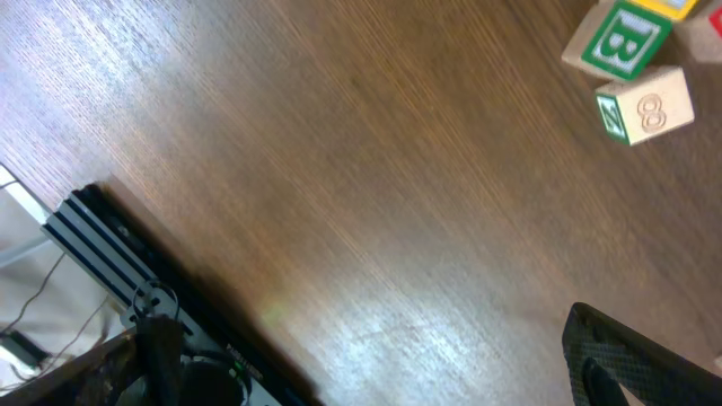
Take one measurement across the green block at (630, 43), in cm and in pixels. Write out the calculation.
True size ≈ 3.0 cm
Edge pixels: (601, 24), (651, 57)
Size in the image = √((651 - 601)² + (57 - 24)²) = 60 px
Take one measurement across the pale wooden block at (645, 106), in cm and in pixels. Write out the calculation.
True size ≈ 3.1 cm
Edge pixels: (637, 81), (656, 135)
Size in the image = √((656 - 637)² + (135 - 81)²) = 57 px
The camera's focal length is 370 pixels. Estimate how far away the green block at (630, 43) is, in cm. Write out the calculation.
Distance = focal length × true size / size in the image = 370 × 3.0 / 60 = 18.5 cm
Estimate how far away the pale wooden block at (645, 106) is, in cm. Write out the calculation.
Distance = focal length × true size / size in the image = 370 × 3.1 / 57 = 20.1 cm
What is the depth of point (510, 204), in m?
0.253
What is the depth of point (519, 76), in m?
0.221
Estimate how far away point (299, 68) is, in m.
0.243
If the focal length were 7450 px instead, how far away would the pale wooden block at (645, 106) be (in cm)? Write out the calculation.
Distance = focal length × true size / size in the image = 7450 × 3.1 / 57 = 405.2 cm
